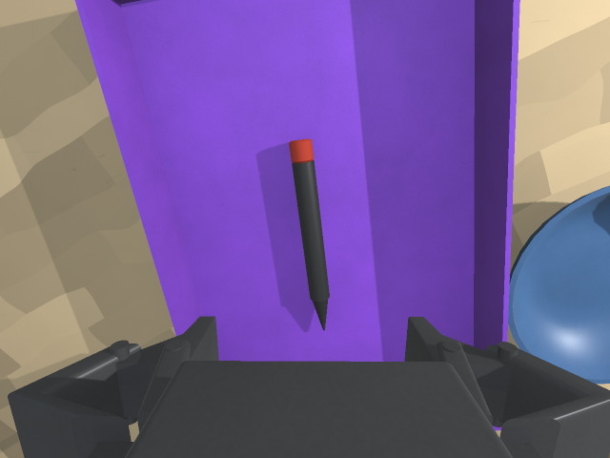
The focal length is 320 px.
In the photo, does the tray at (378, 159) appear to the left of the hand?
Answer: Nope
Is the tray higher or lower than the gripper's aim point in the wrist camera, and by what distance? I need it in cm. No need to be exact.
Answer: up 6
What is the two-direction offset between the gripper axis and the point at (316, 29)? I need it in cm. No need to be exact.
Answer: right 0, up 12
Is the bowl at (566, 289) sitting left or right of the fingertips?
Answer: right
